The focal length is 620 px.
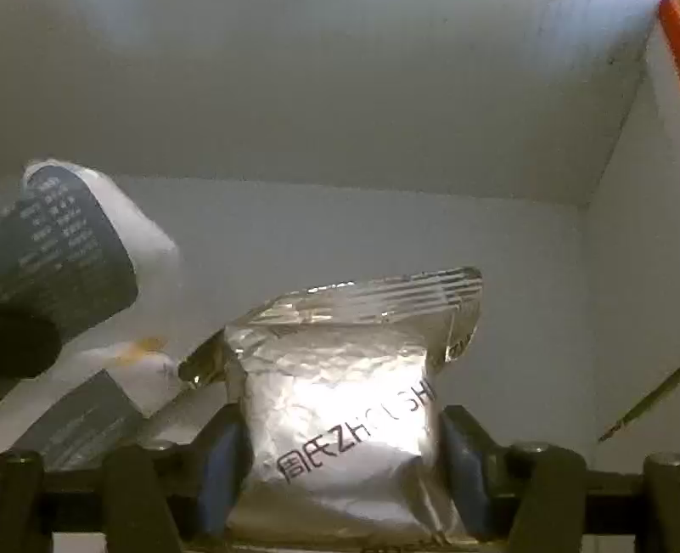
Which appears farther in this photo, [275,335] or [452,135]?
[452,135]

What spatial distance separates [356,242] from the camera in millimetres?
245

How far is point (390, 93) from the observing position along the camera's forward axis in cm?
21.5

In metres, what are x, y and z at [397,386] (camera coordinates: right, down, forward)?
(0.013, 0.024, 0.139)

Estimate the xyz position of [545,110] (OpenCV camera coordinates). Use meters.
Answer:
(0.072, -0.058, 0.209)

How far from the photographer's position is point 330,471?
0.127m

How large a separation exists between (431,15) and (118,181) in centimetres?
15.5

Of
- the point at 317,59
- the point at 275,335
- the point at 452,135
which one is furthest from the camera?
the point at 452,135

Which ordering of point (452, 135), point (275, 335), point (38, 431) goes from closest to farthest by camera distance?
point (275, 335), point (38, 431), point (452, 135)

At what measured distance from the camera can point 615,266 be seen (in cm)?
20.3

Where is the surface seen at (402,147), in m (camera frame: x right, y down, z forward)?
(0.024, -0.049, 0.236)

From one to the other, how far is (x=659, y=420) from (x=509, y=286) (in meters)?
0.091

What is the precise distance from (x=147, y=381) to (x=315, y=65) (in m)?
0.117

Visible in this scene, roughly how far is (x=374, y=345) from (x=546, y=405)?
93 millimetres

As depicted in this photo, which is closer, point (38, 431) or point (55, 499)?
point (55, 499)

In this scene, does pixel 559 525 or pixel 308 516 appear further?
pixel 308 516

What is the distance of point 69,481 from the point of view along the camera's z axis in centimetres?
8.3

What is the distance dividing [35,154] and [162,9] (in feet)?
0.353

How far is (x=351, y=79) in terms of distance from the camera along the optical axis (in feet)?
0.692

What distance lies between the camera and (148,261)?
0.596ft

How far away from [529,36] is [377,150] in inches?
3.00

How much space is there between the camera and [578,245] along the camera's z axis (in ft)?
0.789

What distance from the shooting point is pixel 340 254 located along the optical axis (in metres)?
0.243
